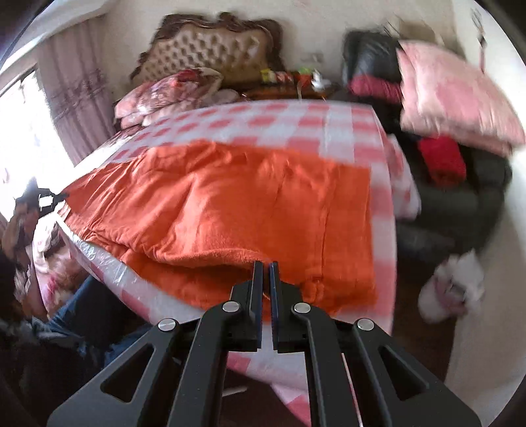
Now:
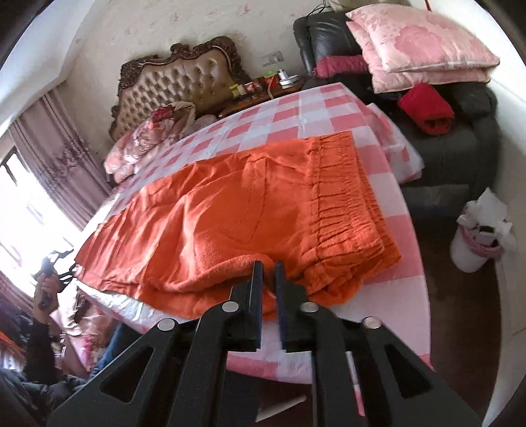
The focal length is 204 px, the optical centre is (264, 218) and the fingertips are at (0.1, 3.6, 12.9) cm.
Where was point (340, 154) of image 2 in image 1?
[355, 188]
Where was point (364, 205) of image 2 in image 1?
[363, 242]
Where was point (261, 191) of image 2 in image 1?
[273, 195]
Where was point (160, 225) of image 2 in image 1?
[163, 193]
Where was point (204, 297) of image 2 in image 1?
[196, 280]
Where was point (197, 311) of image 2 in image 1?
[186, 293]
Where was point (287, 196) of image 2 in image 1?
[297, 209]
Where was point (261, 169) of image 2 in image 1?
[278, 173]
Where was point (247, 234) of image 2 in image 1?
[252, 231]
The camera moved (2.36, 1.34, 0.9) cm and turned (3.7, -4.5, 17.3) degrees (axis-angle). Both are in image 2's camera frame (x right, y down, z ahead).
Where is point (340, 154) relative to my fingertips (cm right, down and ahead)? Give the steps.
Match in image 1: (355, 188)
Lens distortion: small
With the camera's turn undone = (355, 188) rotated by (-3.7, 4.5, -17.3) degrees = (362, 172)
Shift in x = 362 - 340 = 22 px
Pixels from centre = 362 - 264 = 98 px
Depth = (focal length * move right - pixels from centre * move ahead) / shift = (204 * 2.36 - 98 * 0.9) / 22 = (481.44 - 88.2) / 22 = 393.24 / 22 = 17.9 cm
Right of the camera: about 7.4 cm
Down from the camera: about -6.2 cm
From the fingertips = (right, down, depth) - fingertips = (7.4, -6.2, 17.9) - (0.1, 3.6, 12.9) = (7.3, -9.8, 5.0) cm
Between the fingers? no
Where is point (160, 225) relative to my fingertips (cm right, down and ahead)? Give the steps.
Match in image 1: (163, 193)
Lens distortion: small
With the camera's turn undone = (163, 193) rotated by (-3.7, 4.5, -17.3) degrees = (181, 234)
Shift in x = 181 - 160 = 21 px
Pixels from centre = 181 - 264 = -83 px
Depth = (focal length * move right - pixels from centre * move ahead) / shift = (204 * 2.36 - (-83) * 0.9) / 21 = (481.44 - (-74.7)) / 21 = 556.14 / 21 = 26.5 cm
Right of the camera: about -14.8 cm
Down from the camera: about 1.0 cm
From the fingertips = (right, down, depth) - fingertips = (-14.8, 1.0, 26.5) - (0.1, 3.6, 12.9) = (-14.9, -2.6, 13.6) cm
Between the fingers? no
